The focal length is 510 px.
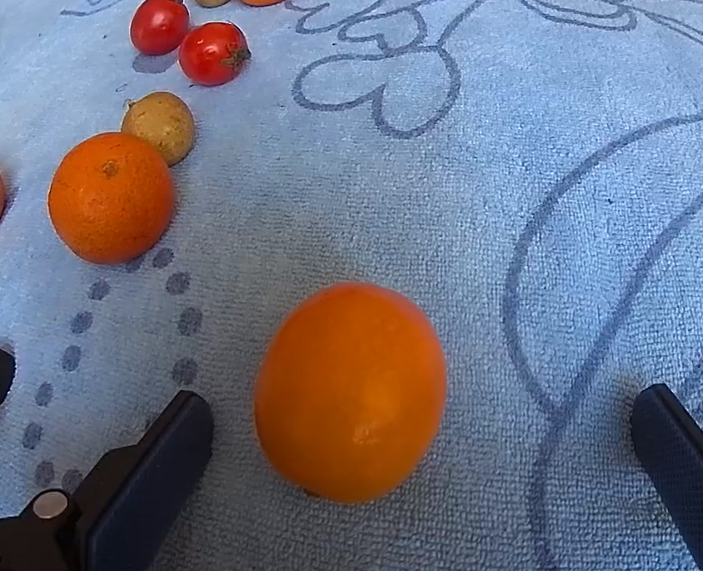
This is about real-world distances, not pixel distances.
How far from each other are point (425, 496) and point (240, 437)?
0.143 feet

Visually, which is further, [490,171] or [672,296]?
[490,171]

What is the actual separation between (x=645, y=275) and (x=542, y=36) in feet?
0.37

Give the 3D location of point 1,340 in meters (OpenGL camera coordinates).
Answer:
(-0.115, -0.020, -0.138)

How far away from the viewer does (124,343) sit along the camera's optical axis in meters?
0.13

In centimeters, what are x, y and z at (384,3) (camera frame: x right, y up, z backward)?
(1.2, 12.5, -20.3)

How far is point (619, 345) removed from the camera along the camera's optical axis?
0.364ft

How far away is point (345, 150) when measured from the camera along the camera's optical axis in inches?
6.26

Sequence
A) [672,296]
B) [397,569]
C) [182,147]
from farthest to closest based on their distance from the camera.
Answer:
[182,147], [672,296], [397,569]

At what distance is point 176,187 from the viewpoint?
0.16 metres

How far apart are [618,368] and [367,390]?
0.06 meters

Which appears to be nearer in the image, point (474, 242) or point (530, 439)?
point (530, 439)

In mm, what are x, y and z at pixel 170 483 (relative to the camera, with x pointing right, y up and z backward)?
(-37, -39, -92)

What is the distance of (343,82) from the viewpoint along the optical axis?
17.7cm

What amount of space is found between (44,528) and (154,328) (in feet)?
0.24

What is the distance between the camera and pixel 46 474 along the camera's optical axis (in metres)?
0.11

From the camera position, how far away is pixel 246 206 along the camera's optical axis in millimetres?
152

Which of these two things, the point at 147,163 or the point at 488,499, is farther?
the point at 147,163

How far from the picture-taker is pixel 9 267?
0.15 meters

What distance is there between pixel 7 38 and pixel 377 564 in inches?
14.89

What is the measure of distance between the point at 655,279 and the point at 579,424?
46 mm

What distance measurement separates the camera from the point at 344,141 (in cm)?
16.1

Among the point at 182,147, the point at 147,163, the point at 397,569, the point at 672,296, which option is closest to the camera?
the point at 397,569
